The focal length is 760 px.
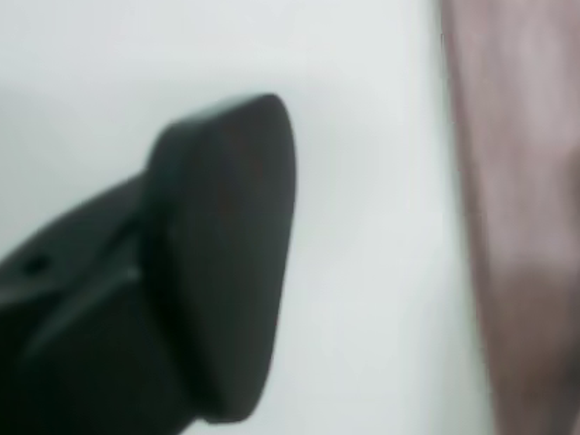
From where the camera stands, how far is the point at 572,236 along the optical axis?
6.35 inches

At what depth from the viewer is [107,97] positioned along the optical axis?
20.1cm

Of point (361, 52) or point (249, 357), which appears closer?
point (249, 357)

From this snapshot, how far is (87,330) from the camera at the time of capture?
82 mm

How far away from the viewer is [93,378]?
3.28 inches

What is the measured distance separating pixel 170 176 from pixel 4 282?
1.9cm

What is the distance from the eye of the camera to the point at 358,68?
0.180m

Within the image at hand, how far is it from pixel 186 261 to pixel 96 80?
12.3cm

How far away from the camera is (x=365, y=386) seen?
0.604 ft

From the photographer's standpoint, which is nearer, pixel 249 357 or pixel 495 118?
pixel 249 357

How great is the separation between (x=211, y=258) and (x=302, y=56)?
0.099 metres

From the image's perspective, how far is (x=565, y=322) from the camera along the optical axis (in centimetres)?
16.2

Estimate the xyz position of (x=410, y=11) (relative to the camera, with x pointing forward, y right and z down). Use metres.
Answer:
(0.175, 0.028, -0.048)

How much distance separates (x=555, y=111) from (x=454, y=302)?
0.164 ft

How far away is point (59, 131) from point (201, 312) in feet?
0.411

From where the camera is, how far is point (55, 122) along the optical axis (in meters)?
0.206

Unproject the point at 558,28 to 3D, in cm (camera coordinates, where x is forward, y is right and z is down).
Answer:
(16.1, 5.9, -4.2)

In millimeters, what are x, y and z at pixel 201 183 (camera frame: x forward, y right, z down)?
(94, -9, -4)

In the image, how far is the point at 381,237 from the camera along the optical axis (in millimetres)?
180

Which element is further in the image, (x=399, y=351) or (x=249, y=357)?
(x=399, y=351)

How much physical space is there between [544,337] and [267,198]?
8.5 cm
